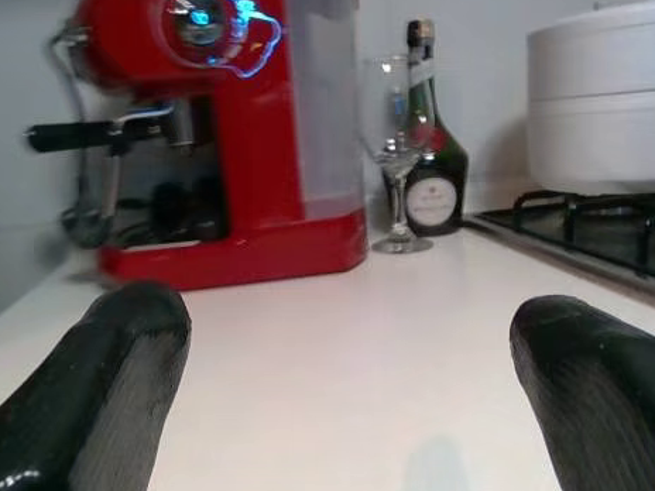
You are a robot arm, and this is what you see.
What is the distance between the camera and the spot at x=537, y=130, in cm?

About 60.6 cm

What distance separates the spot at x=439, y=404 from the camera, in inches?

About 10.6 in

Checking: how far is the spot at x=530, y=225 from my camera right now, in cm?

About 60.6 cm

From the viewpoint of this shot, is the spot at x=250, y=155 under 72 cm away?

Yep

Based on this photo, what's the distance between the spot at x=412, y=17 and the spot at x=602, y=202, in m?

About 0.339 m

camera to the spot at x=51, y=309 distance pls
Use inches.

About 18.9 in

